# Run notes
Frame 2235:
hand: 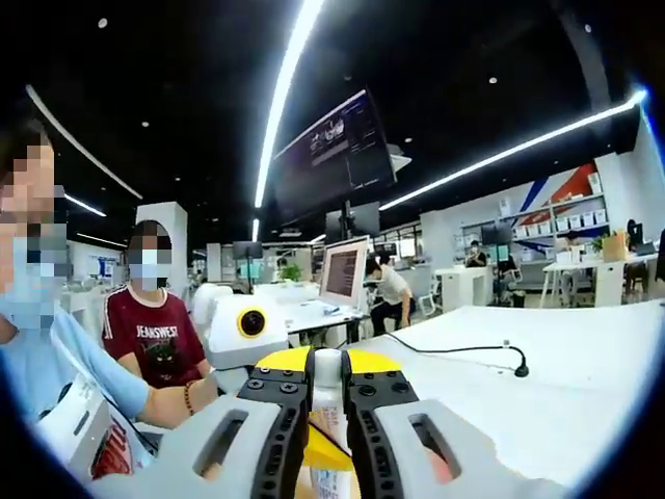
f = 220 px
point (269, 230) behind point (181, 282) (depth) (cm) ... 179
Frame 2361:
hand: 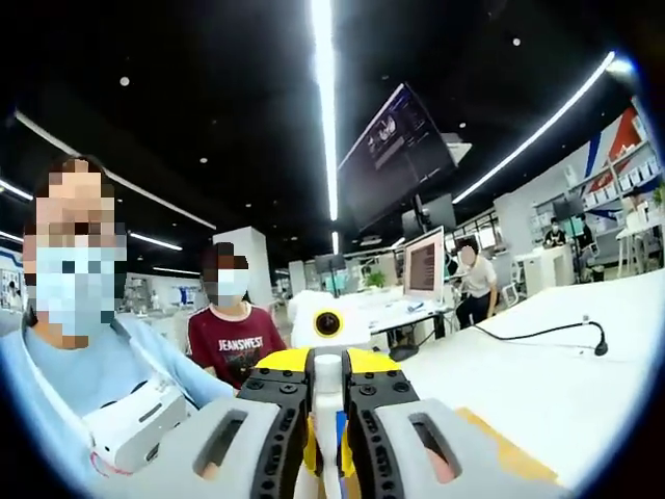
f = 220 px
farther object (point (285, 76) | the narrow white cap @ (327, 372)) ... point (285, 76)
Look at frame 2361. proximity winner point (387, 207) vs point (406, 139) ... point (406, 139)
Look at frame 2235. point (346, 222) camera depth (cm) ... 88
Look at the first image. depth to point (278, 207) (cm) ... 99
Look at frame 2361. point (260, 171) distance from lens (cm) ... 298
